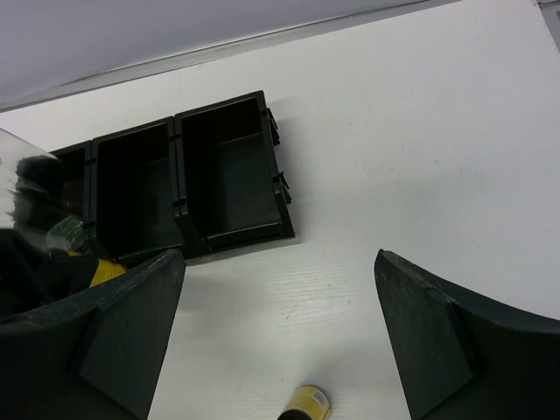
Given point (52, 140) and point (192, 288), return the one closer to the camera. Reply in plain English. It's point (192, 288).
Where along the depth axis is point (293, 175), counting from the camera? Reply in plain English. Its depth is about 466 mm.
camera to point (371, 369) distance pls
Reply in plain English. 374 mm or so.
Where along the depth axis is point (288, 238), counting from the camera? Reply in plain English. Roughly 413 mm.
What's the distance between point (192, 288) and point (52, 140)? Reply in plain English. That's roughly 379 mm.
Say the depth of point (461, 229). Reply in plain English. Somewhere near 398 mm.
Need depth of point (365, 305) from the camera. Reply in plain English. Close to 396 mm.
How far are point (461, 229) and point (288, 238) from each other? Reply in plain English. 202 mm
